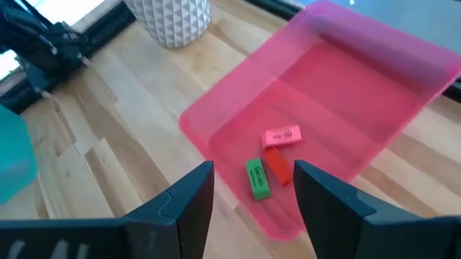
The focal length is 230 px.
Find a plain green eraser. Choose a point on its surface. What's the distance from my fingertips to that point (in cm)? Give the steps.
Where the fingertips would meet: pixel (257, 169), depth: about 10.9 cm
Plain green eraser: pixel (256, 175), depth: about 29.0 cm
Ahead = object depth - fingertip depth = 29.0 - 10.9 = 18.1 cm
Right of the fingertips: about 1.6 cm
Down from the fingertips: about 3.8 cm
Total distance = sqrt(ahead^2 + right^2 + down^2) = sqrt(18.1^2 + 1.6^2 + 3.8^2) = 18.6 cm
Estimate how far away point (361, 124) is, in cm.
29.3
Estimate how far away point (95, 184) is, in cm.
36.2
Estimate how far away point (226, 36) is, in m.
0.433
